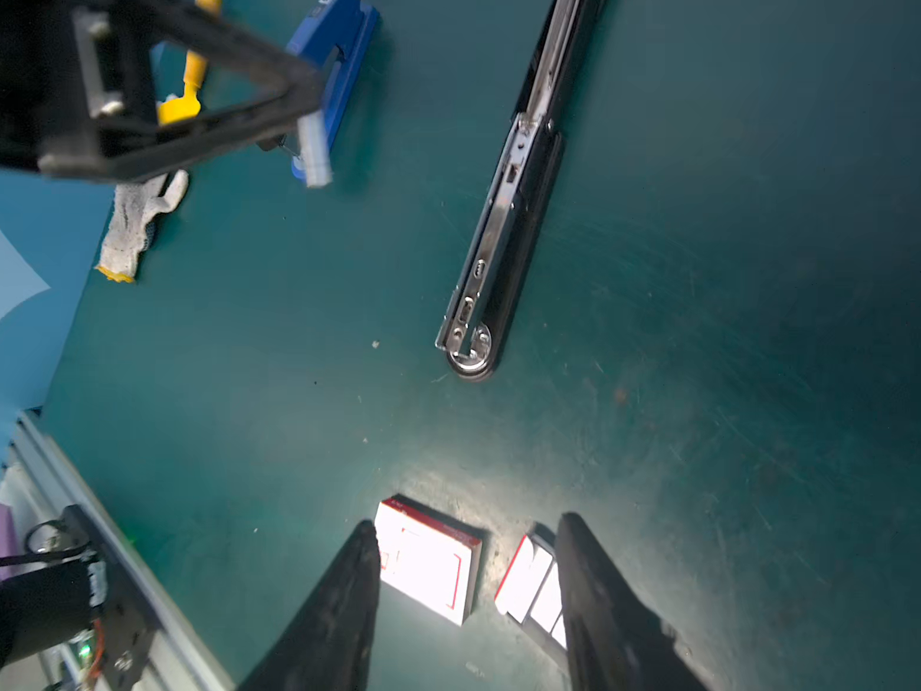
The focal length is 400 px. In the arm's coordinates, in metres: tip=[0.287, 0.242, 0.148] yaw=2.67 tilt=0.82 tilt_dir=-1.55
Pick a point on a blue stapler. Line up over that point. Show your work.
Blue stapler: at (337, 29)
Going straight down, the gripper lands at: (572, 467)
Error right in the image ≈ -0.160 m
Error up in the image ≈ 0.310 m
Image right, in the arm's axes = (cos(yaw), sin(yaw)) = (cos(2.67), sin(2.67)) = (-0.891, 0.454)
Image up, in the arm's axes = (-sin(yaw), cos(yaw)) = (-0.454, -0.891)
Move = error right × image right + error up × image up = -0.160 × (-0.891, 0.454) + 0.310 × (-0.454, -0.891) = (0.002, -0.349) m
Goal = tip + move = (0.287, 0.242) + (0.002, -0.349) = (0.289, -0.107) m
Length of the move = √(0.002² + (-0.349)²) = 0.349 m
Lined up before the move (within 0.02 m)? 0.349 ≥ 0.02, so no
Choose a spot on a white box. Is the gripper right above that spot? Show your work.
White box: at (428, 553)
Going straight down, the gripper lands at: (572, 467)
Error right in the image ≈ -0.084 m
Error up in the image ≈ -0.047 m
Image right, in the arm's axes = (cos(yaw), sin(yaw)) = (cos(2.67), sin(2.67)) = (-0.891, 0.454)
Image up, in the arm's axes = (-sin(yaw), cos(yaw)) = (-0.454, -0.891)
Move = error right × image right + error up × image up = -0.084 × (-0.891, 0.454) + (-0.047) × (-0.454, -0.891) = (0.096, 0.004) m
Goal = tip + move = (0.287, 0.242) + (0.096, 0.004) = (0.383, 0.246) m
Length of the move = √(0.096² + 0.004²) = 0.096 m
Lined up (within 0.02 m)? 0.096 ≥ 0.02, so no
